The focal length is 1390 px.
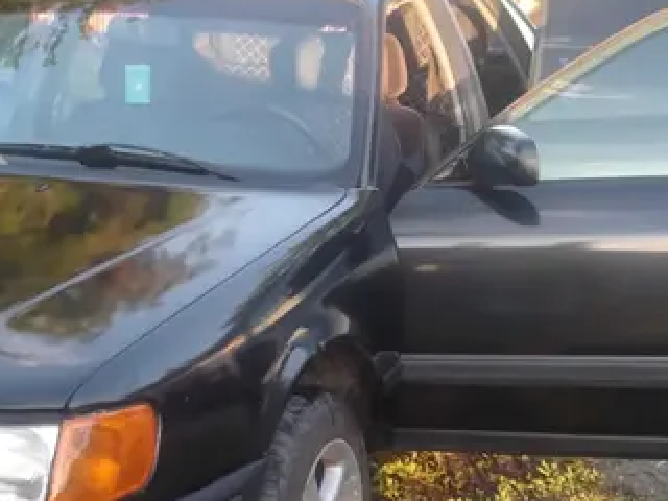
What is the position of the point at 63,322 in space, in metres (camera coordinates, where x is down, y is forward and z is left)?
(0.13, 2.51, 0.49)

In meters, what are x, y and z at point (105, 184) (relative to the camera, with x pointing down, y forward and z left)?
(-0.16, 3.34, 0.55)

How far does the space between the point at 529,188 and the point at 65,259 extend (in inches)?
51.3

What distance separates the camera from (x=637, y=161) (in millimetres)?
3708

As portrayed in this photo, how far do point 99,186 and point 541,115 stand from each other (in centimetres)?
128

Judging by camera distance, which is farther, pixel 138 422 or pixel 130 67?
pixel 130 67

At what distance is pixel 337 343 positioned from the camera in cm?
313

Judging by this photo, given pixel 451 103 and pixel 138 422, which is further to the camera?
pixel 451 103

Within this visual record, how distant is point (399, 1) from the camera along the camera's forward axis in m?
4.13

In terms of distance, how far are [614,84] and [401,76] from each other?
1.94ft

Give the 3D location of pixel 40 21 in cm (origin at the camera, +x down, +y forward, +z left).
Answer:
(-67, 401, 86)

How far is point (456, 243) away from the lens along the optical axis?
11.5ft

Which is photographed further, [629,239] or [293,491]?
[629,239]

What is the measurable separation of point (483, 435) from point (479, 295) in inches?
14.1

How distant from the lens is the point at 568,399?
350 centimetres

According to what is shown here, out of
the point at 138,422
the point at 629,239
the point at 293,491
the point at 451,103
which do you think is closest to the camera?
the point at 138,422

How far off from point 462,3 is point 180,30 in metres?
1.55

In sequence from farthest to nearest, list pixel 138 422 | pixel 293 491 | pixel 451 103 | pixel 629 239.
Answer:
pixel 451 103
pixel 629 239
pixel 293 491
pixel 138 422

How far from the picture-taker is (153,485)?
243 centimetres

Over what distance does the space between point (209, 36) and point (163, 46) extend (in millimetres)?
129

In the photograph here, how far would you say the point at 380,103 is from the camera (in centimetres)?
367

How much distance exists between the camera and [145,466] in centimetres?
241

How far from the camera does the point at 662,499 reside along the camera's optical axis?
430cm
